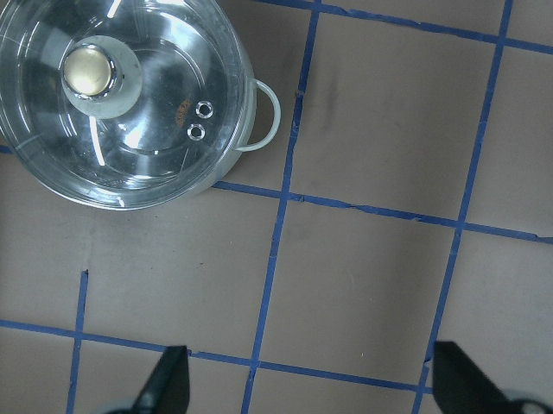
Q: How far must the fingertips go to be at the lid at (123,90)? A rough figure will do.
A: 27 cm.
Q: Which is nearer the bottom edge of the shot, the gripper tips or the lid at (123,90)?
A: The gripper tips.
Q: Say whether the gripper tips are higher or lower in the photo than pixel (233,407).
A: Higher.
